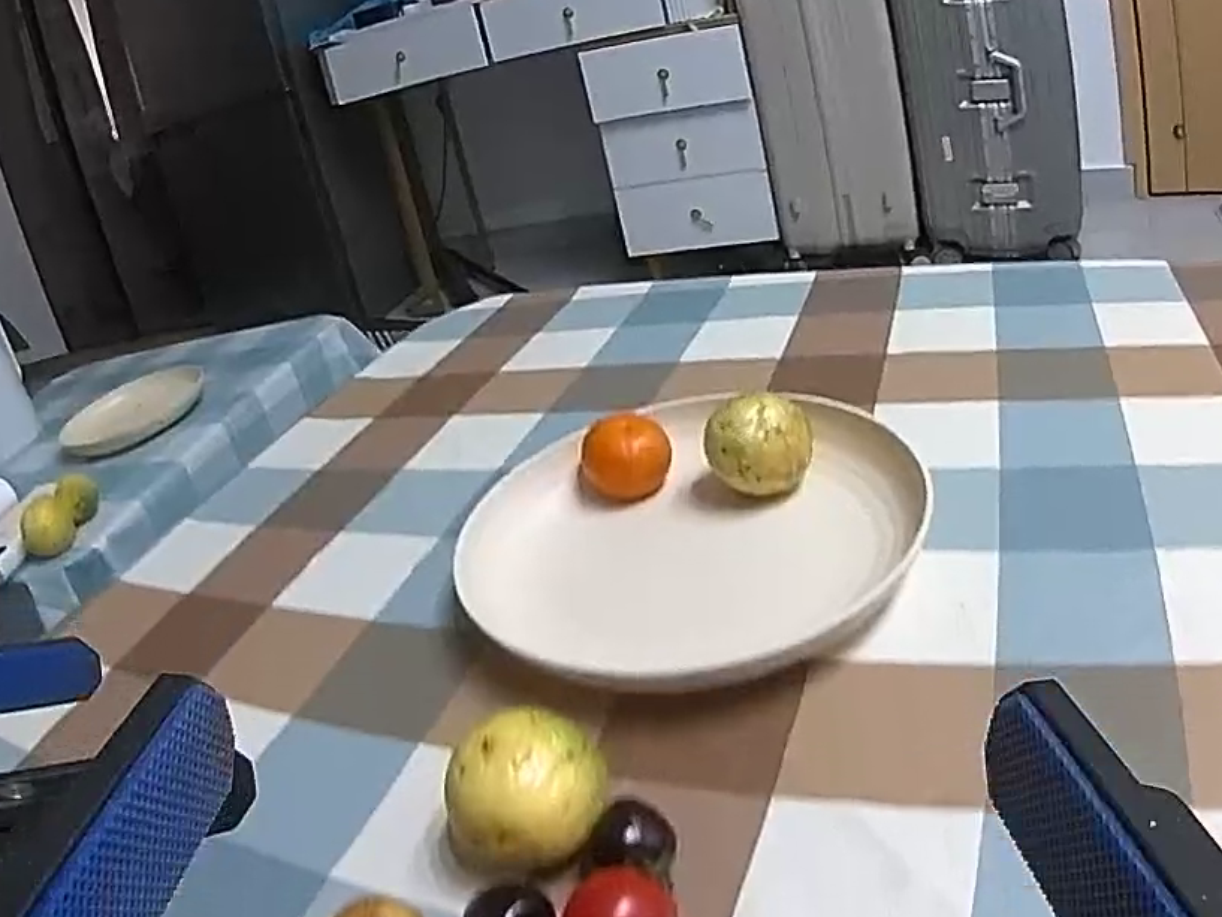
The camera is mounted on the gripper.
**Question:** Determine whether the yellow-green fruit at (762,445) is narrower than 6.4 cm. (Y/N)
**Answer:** Y.

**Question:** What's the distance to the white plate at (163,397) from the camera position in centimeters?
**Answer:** 101.2

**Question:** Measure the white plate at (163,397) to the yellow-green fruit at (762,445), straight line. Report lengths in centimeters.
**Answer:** 86.5

